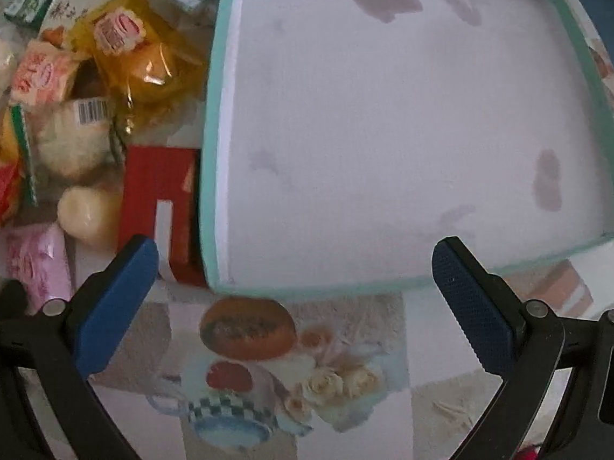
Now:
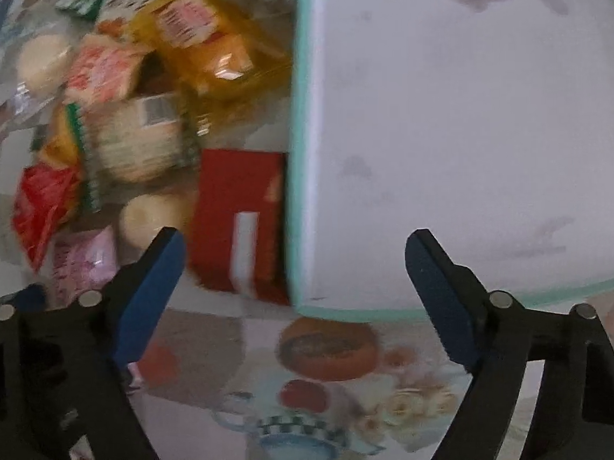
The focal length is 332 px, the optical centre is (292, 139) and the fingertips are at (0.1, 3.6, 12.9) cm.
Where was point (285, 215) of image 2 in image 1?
[198, 204]
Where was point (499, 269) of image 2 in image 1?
[405, 254]
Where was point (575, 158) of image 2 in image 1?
[482, 152]
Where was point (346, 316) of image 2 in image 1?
[260, 297]
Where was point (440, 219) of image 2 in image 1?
[345, 207]
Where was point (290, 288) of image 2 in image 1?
[205, 270]
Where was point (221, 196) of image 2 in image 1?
[143, 189]
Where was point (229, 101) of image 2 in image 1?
[153, 104]
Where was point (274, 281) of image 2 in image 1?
[190, 263]
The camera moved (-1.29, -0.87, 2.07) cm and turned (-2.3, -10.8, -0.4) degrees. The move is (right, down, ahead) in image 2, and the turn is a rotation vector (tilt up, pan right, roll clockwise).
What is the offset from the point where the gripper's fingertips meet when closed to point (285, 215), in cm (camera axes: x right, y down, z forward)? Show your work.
Same point in image 1: (198, 204)
Lens distortion: small
Corrected for the turn = (198, 204) rotated by (2.3, 10.8, 0.4) degrees = (263, 188)
Disparity in y = 188 - 215 = -27 px
Pixels from centre = 188 - 139 = 49 px
Depth = (focal length * move down - pixels from centre * move ahead) / disparity = (332 * (-0.87) - 49 * 2.07) / (-27) = (-288.84 - 101.43) / (-27) = -390.27 / (-27) = 14.5 cm
Right of the camera = (x - centre x) * depth / focal length = (285 - 292) * 14.5 / 332 = -0.3 cm
Down from the camera = (y - centre y) * depth / focal length = (215 - 139) * 14.5 / 332 = 3.3 cm
Offset = (right, down, depth) - fingertips = (-0.3, 3.3, 14.5) - (0.1, 3.6, 12.9) = (-0.4, -0.3, 1.6) cm
Between the fingers? no
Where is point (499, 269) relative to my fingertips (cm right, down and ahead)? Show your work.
Same point in image 1: (405, 254)
Lens distortion: too large to triangulate
Depth ~ 13.5 cm
Right of the camera ~ 10.5 cm
Down from the camera ~ 6.6 cm
Offset = (right, down, depth) - fingertips = (10.5, 6.6, 13.5) - (0.1, 3.6, 12.9) = (10.4, 3.0, 0.6) cm
Between the fingers? no
